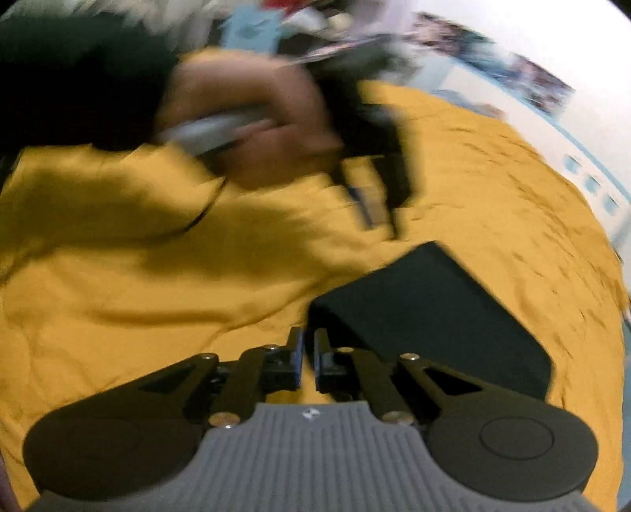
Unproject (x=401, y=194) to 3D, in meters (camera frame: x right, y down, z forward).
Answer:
(0.064, -0.049, 0.200)

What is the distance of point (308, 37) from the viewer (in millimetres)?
1947

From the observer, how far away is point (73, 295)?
15.8cm

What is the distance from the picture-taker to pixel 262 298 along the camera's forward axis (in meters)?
0.226

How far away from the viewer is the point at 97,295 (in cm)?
16.6

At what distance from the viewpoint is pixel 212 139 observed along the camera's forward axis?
0.167 m

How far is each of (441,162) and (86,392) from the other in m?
0.902

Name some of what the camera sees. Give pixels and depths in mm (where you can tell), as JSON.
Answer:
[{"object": "pants", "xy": [430, 311]}, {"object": "sheet", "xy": [118, 284], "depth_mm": 181}]

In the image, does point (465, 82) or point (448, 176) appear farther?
point (465, 82)

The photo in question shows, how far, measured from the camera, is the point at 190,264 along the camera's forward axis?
0.227m

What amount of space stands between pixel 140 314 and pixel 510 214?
2.828ft

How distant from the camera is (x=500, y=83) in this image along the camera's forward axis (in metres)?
1.399

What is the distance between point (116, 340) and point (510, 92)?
2224 mm

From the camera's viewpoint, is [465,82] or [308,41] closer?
[465,82]

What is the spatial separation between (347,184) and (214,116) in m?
0.134

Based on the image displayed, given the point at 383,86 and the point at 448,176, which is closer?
the point at 448,176

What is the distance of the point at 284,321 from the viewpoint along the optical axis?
0.738 ft

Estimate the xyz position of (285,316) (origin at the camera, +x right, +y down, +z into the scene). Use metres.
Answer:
(-0.020, 0.041, 0.229)
